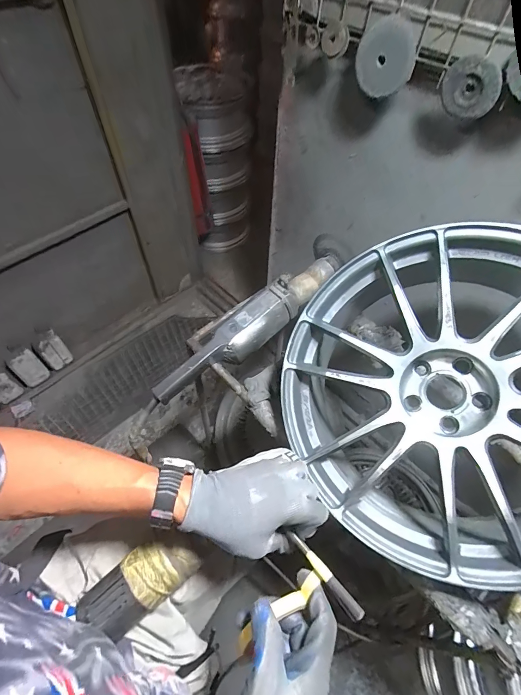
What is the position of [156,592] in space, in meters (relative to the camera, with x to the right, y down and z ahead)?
(-0.113, 0.267, 0.375)

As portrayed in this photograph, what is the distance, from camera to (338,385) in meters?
1.267

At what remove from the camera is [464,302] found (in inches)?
30.93

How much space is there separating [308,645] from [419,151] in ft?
2.709

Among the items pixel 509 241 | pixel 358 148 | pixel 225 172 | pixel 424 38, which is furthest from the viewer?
pixel 225 172

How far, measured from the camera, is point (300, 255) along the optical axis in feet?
3.668

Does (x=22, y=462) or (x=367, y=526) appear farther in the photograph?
(x=367, y=526)

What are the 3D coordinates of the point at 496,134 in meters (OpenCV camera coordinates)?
(0.398, -0.359, 0.584)

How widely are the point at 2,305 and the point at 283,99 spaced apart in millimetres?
1184

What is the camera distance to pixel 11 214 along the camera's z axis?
105.8 cm

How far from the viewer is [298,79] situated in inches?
30.38

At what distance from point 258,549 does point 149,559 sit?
0.420ft

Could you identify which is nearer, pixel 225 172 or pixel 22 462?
pixel 22 462

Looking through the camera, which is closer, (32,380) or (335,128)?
(335,128)

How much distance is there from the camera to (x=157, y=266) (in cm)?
158.1

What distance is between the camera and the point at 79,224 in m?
1.183

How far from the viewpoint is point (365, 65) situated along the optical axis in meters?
0.625

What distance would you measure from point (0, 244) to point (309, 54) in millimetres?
1002

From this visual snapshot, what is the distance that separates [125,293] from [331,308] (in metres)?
1.184

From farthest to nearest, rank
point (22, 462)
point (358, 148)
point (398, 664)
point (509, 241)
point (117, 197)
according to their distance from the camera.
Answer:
point (117, 197), point (398, 664), point (358, 148), point (509, 241), point (22, 462)

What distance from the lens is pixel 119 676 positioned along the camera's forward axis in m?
0.307

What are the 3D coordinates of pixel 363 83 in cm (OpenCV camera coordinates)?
(19.2, -49.5, 64.5)

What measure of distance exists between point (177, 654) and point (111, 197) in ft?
4.217
